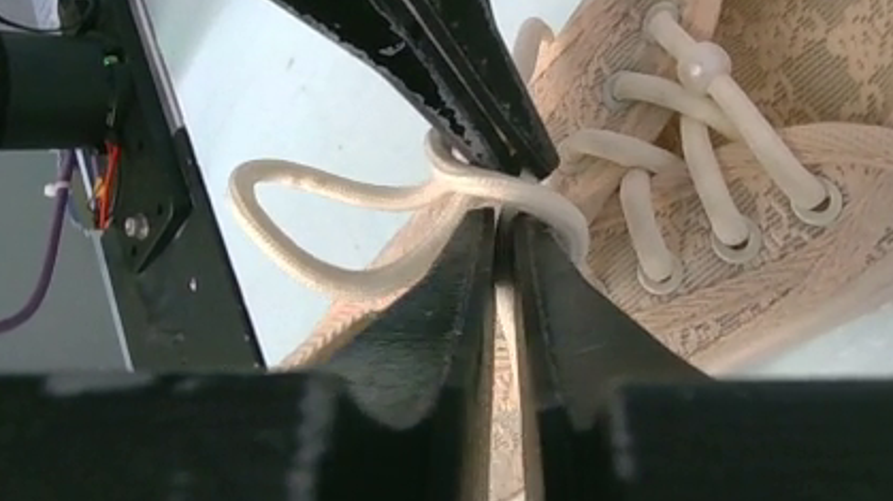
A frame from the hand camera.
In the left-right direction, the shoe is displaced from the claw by 6.9 cm to the right.
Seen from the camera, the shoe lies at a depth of 15.1 cm.
